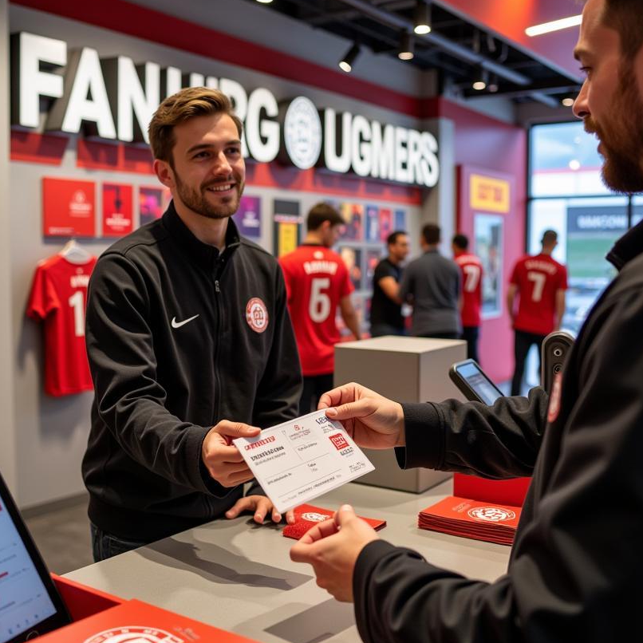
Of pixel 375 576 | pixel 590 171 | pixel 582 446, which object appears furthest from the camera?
pixel 590 171

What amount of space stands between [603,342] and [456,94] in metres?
9.58

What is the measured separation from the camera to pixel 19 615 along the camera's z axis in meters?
1.12

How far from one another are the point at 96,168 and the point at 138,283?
3628 mm

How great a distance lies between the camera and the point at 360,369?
2.60m

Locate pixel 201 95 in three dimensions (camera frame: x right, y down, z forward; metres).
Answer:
(-0.31, -0.59, 2.10)

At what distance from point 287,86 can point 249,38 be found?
546 mm

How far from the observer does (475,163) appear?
10407 millimetres

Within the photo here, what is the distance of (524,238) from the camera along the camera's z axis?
11709 mm

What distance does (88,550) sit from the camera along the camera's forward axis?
4.23 meters

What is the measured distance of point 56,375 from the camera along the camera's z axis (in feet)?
15.9

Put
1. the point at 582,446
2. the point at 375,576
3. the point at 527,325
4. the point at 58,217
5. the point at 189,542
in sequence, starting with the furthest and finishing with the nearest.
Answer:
1. the point at 527,325
2. the point at 58,217
3. the point at 189,542
4. the point at 375,576
5. the point at 582,446

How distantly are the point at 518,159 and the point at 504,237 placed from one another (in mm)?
1267

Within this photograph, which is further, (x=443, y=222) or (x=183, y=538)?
(x=443, y=222)

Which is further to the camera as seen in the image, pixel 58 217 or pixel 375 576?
pixel 58 217

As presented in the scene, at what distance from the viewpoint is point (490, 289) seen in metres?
10.8

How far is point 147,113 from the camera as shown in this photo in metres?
5.32

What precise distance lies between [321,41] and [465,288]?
116 inches

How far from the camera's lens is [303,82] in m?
7.24

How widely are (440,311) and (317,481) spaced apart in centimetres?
589

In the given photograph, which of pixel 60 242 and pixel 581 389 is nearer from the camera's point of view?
pixel 581 389

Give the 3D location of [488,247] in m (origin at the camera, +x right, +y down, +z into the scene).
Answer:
(2.20, -0.97, 10.67)

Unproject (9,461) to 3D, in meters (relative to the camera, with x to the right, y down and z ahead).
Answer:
(-1.74, 0.78, 4.45)
